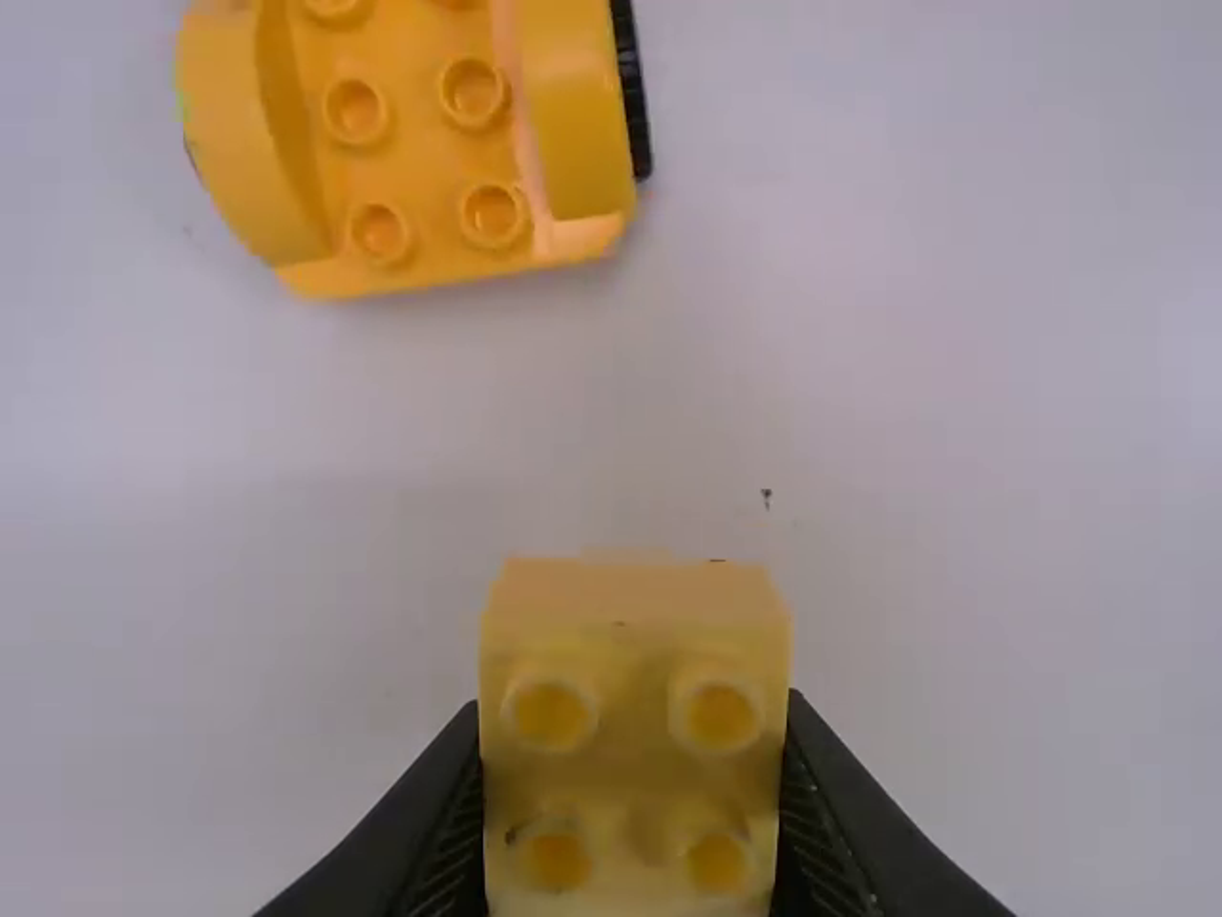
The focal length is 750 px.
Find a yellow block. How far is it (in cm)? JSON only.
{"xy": [634, 679], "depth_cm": 7.6}
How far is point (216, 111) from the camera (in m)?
0.090
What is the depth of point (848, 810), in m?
0.063
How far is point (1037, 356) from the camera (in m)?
0.123
